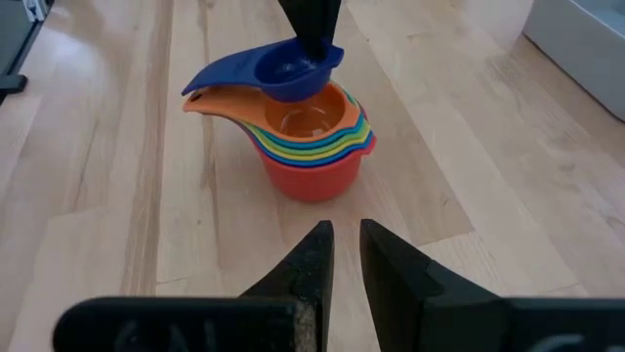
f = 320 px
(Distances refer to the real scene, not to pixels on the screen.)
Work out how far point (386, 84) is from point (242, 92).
distance from point (386, 84) to point (242, 92) is roughly 16.5 cm
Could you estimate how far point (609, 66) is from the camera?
Point (609, 66) sits 27.5 cm from the camera.
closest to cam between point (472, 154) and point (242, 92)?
Looking at point (472, 154) and point (242, 92), the camera sits closer to point (242, 92).
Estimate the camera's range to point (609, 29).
The depth of point (609, 29) is 26.7 cm.
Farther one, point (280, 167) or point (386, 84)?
When point (280, 167) and point (386, 84) are compared by camera distance, the farther is point (386, 84).
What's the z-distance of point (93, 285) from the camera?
From the viewpoint of this photo, point (93, 285) is 22.7 cm away.
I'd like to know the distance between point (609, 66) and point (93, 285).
The distance separating point (609, 66) and point (93, 285) is roughly 45.6 cm.
